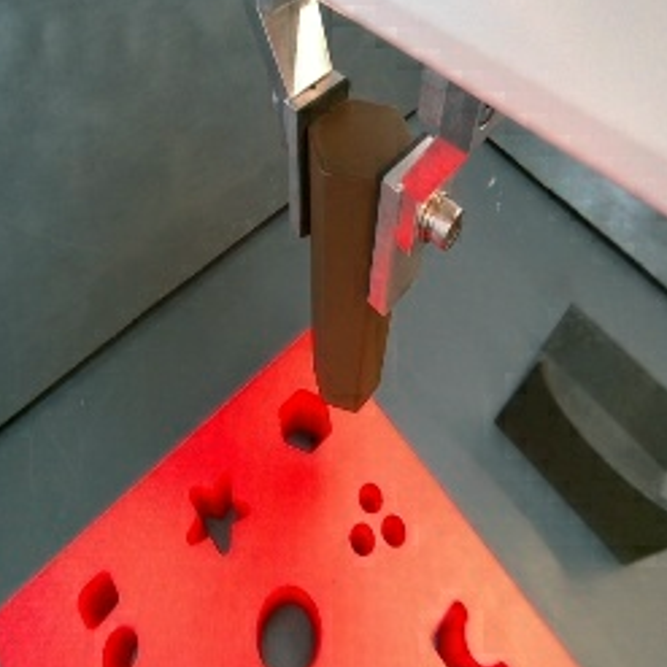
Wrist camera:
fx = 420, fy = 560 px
Could you work out the distance between the surface at (79,271) and the surface at (519,557)? Reply in plain English.
=> The real-world distance between the surface at (79,271) and the surface at (519,557) is approximately 0.369 m.
Could you work out the distance between the surface at (382,74) and the surface at (28,155)? Reply in plain English.
=> The real-world distance between the surface at (382,74) and the surface at (28,155) is approximately 0.363 m.
Could you work out the distance between the surface at (341,638) and the surface at (514,473)? Reply in plain English.
=> The real-world distance between the surface at (341,638) and the surface at (514,473) is approximately 0.180 m.
distance from camera to the surface at (382,74)? Reply in plain English.
=> The surface at (382,74) sits 0.492 m from the camera.
